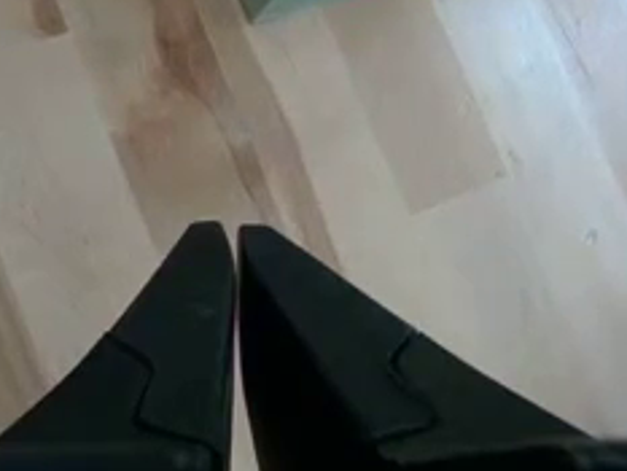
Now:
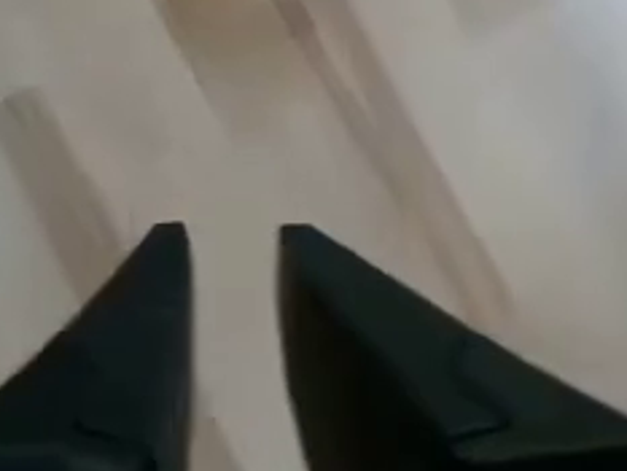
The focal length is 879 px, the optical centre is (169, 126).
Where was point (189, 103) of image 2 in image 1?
[135, 246]
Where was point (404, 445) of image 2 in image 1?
on the gripper
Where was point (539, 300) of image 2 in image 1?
out of view
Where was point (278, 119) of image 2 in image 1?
hidden
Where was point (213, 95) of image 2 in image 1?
[160, 240]
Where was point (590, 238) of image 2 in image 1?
hidden
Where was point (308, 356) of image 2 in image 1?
on the gripper
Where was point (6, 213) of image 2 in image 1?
out of view
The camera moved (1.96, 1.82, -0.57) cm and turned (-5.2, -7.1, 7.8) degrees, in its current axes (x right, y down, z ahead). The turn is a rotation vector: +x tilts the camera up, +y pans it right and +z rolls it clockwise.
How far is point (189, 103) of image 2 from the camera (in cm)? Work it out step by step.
In image 1: (135, 246)
Lens distortion: small
Corrected for the turn = (135, 246) rotated by (5.2, 7.1, -7.8) degrees = (255, 162)
Shift in x = 255 - 189 = 66 px
Pixels from centre = 255 - 169 = 86 px
Depth = (focal length * move right - pixels from centre * move ahead) / shift = (879 * 1.96 - 86 * (-0.57)) / 66 = (1722.84 - (-49.02)) / 66 = 1771.86 / 66 = 26.8 cm
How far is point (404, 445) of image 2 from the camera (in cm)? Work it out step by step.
In image 1: it moves with the camera, so can't triangulate
Depth ~ 6.6 cm
